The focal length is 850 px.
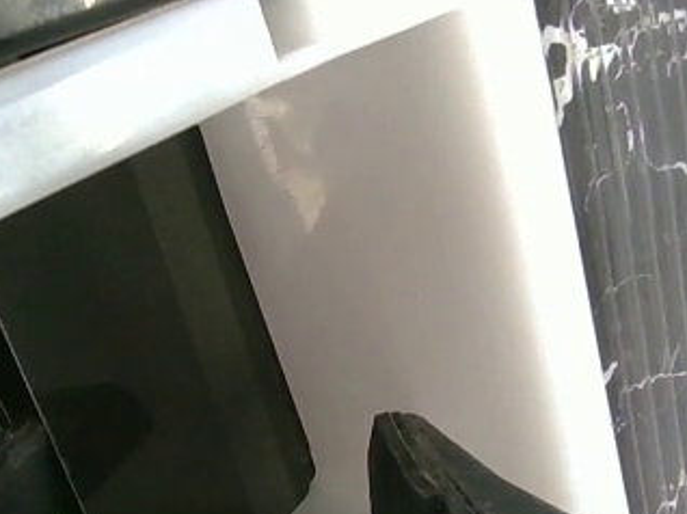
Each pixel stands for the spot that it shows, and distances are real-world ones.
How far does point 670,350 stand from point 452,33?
0.675 feet

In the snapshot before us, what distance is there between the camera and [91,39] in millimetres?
74

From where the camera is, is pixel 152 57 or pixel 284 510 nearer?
pixel 152 57

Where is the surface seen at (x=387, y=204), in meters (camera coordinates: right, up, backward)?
(0.006, 0.007, -0.125)

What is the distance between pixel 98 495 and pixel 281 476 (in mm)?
44

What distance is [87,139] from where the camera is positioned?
73 millimetres

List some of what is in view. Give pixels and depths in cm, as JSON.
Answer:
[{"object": "dark card", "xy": [184, 366], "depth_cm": 15.9}, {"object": "glossy white tray", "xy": [433, 234], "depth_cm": 12.1}]

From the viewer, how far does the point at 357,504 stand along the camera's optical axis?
0.17 metres

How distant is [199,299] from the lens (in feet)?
0.53

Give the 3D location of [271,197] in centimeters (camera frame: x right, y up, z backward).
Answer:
(-1.3, 1.0, -14.8)

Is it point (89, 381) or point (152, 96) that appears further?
point (89, 381)

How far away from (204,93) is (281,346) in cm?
9.7

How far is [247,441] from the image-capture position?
0.560 feet

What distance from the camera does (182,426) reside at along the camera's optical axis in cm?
15.9

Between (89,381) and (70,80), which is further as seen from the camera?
(89,381)

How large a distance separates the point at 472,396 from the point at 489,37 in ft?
0.18

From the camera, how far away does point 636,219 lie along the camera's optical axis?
0.26m

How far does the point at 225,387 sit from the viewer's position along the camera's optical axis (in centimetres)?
16.7
